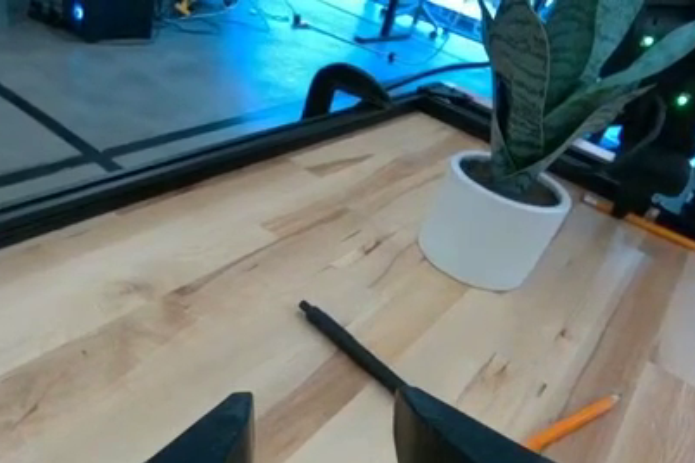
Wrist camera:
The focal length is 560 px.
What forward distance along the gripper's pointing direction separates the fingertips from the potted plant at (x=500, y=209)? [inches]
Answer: 12.2 inches
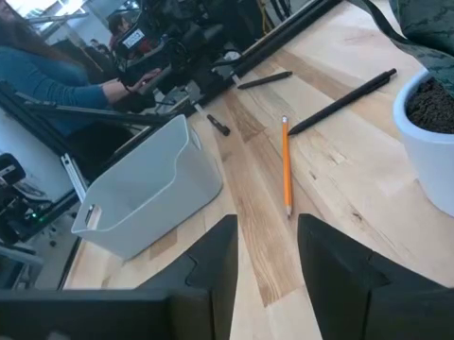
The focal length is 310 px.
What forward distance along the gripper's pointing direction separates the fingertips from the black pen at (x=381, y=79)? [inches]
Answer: 11.1 inches
